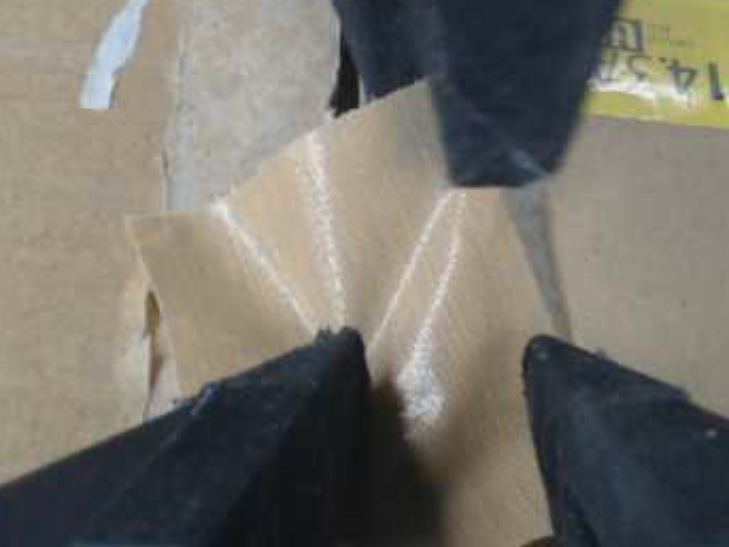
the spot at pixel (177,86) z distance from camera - 20.0 centimetres
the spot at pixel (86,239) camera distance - 18.4 centimetres
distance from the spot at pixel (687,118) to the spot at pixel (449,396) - 6.2 centimetres
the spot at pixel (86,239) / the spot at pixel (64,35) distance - 3.7 centimetres
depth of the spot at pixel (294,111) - 19.8 centimetres
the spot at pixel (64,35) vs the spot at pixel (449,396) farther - The spot at pixel (64,35)
